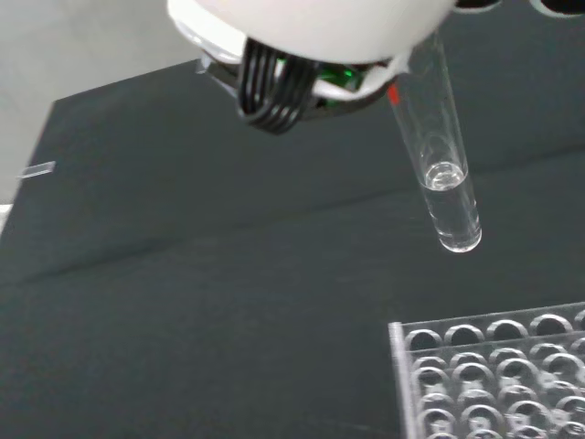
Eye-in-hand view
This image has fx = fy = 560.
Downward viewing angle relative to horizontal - 46 degrees
